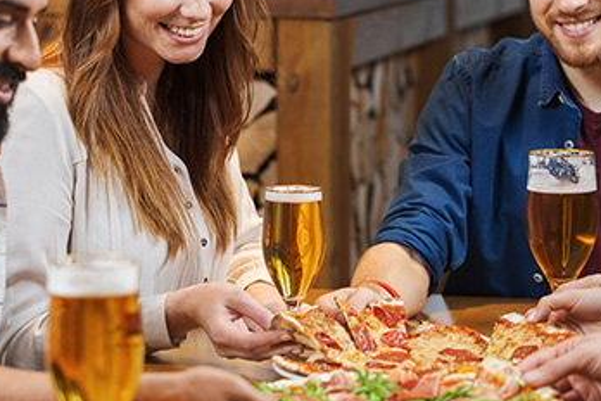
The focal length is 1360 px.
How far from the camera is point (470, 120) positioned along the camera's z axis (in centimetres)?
251

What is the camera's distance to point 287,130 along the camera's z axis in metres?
3.56

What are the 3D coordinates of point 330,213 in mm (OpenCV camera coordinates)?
(80, 34, 3633)

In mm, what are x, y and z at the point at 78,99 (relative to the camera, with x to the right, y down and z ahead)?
(-332, -151, 2029)

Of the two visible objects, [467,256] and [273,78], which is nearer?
[467,256]

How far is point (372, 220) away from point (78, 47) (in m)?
2.32

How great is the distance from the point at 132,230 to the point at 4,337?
0.95 feet

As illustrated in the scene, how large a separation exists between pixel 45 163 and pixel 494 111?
90cm

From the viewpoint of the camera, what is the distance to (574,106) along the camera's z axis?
242 cm

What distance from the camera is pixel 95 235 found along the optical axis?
2.02 metres

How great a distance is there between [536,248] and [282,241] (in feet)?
1.13

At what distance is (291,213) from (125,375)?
1.89ft

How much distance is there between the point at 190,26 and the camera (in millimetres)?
2100

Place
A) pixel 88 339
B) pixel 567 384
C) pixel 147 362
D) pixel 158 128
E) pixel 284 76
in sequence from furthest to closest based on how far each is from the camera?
pixel 284 76 > pixel 158 128 > pixel 147 362 > pixel 567 384 > pixel 88 339

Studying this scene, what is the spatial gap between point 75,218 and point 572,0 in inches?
35.0

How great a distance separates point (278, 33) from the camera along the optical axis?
139 inches

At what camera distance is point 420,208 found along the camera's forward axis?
7.62ft

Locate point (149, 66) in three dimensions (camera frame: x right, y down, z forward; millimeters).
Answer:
(-246, -218, 2206)

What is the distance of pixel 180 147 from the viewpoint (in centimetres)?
225

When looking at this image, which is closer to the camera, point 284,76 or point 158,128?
point 158,128

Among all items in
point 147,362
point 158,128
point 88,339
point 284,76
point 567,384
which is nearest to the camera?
point 88,339

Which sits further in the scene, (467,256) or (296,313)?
(467,256)

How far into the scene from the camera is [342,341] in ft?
5.60
